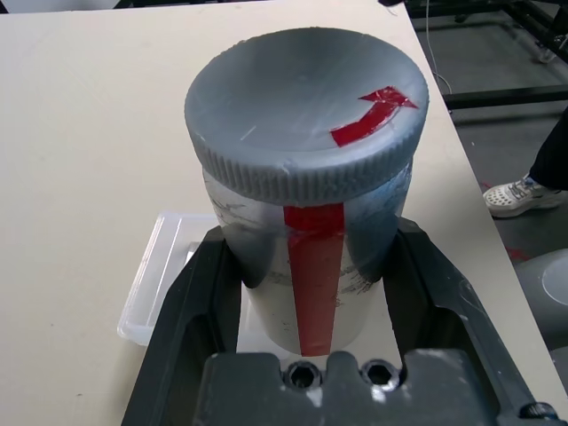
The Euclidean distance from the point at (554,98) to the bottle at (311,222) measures 1.98 m.
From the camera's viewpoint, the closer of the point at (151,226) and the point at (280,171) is the point at (280,171).
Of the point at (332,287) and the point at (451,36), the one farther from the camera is the point at (451,36).
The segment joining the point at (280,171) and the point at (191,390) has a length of 0.05 m.
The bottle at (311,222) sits 0.07 m from the camera.
